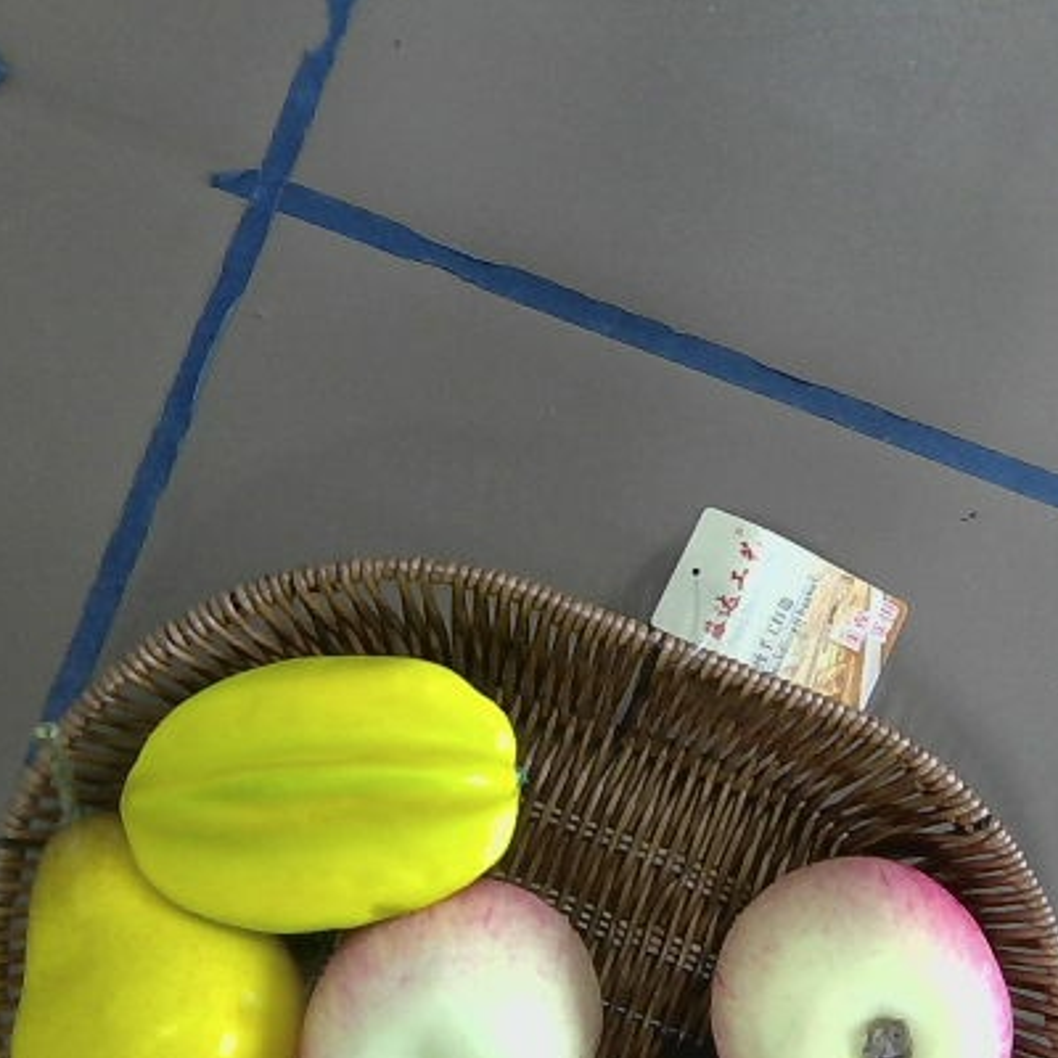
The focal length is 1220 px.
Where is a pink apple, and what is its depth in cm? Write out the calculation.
Pixel: (860, 1003)
Endpoints: (712, 1009), (1009, 1009)
Size in the image = 1009 − 712 = 297 px
Actual size ≈ 7.8 cm
Distance = focal length × actual size / size in the image = 1220 × 7.8 / 297 = 32.0 cm
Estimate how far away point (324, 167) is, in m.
0.382
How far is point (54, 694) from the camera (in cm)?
37.8
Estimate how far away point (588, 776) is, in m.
0.375
